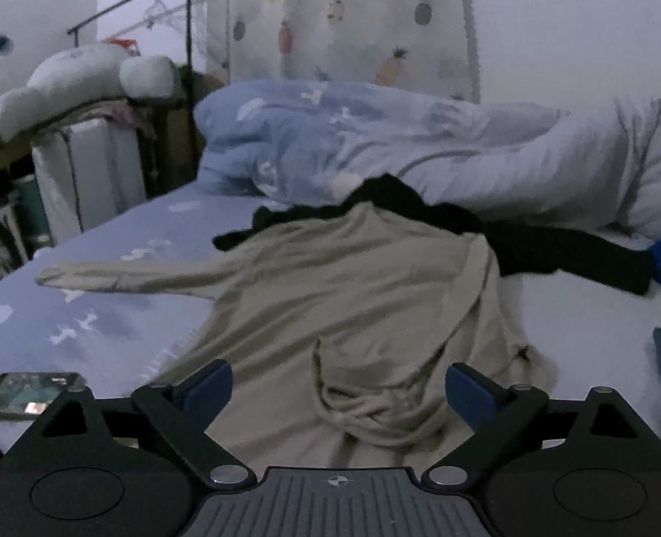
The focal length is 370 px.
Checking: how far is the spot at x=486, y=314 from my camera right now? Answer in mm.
Roughly 423 mm.

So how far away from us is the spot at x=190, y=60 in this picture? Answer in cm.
129.6 cm, roughly.

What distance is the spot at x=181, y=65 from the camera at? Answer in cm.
It's about 128.2 cm away.

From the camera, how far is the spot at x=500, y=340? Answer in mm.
Looks like 385 mm.

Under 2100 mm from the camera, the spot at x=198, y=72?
yep

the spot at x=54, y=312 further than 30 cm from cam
yep

